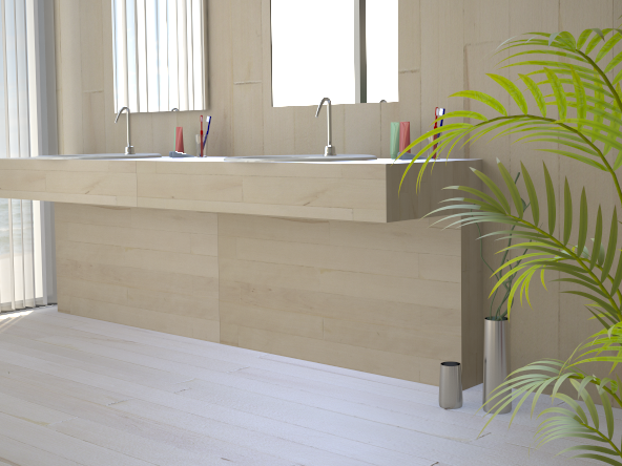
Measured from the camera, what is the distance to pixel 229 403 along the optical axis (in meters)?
3.05

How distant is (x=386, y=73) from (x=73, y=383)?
1569 mm

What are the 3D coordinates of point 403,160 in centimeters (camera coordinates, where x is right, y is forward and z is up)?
(31, 310, 24)

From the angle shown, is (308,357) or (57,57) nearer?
(308,357)

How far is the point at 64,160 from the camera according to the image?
3891mm

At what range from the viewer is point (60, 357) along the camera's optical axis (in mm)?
3764

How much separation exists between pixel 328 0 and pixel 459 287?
125 cm

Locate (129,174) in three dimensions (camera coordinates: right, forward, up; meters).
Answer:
(-0.69, 3.60, 0.22)

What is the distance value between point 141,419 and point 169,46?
74.3 inches

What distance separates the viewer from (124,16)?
172 inches

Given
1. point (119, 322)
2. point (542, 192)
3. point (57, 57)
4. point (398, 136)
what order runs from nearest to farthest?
point (542, 192)
point (398, 136)
point (119, 322)
point (57, 57)

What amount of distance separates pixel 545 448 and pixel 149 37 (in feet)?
8.73

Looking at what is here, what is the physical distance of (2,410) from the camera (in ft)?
9.99

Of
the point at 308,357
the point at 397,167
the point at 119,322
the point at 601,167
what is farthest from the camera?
the point at 119,322

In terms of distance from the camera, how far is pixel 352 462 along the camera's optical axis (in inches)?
97.3

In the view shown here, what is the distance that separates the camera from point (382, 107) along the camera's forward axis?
3407 mm

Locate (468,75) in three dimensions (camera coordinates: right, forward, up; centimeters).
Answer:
(54, 314, 54)

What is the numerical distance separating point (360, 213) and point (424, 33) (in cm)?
81

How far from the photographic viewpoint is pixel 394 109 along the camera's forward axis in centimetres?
337

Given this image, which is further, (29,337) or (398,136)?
(29,337)

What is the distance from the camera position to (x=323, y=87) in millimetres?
3605

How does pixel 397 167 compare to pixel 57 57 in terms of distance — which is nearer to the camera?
pixel 397 167

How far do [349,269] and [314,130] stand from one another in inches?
23.6
